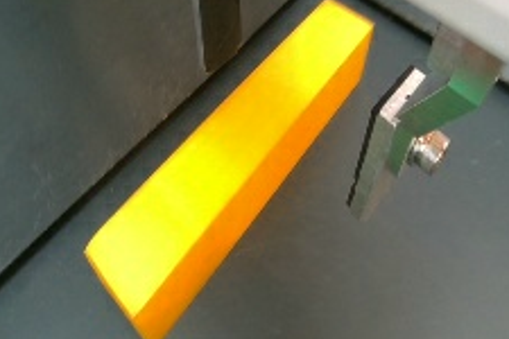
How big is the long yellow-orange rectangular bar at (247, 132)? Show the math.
Real size ≈ 19.8 cm
Endpoints: (117, 302), (343, 7)
Size in pixels = √((343 - 117)² + (302 - 7)²) = 372 px
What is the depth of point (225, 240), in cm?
19.0
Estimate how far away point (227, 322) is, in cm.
18.4
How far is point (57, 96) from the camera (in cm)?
19.4
